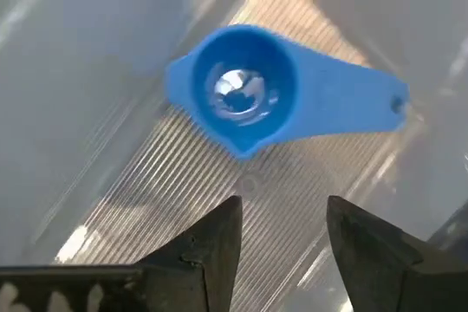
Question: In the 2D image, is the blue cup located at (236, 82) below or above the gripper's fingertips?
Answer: above

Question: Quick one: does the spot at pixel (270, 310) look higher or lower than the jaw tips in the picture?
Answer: lower

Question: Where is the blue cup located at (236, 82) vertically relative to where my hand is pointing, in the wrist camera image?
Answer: 0.043 m up

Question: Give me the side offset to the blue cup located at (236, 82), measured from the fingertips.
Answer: 0.022 m left

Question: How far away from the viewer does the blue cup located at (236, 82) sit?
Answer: around 0.141 m

